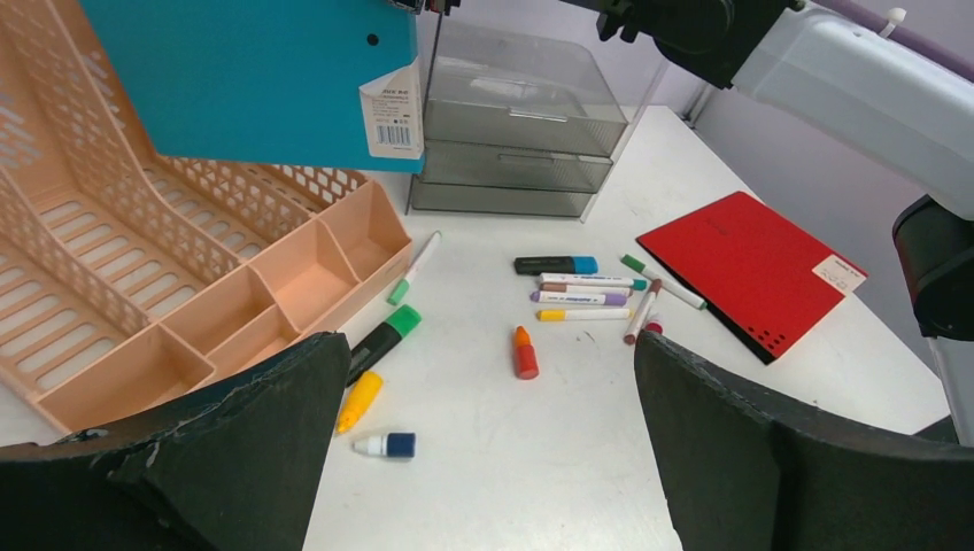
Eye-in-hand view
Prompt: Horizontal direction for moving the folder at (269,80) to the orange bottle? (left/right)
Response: right

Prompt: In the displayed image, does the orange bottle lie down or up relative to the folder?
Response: down

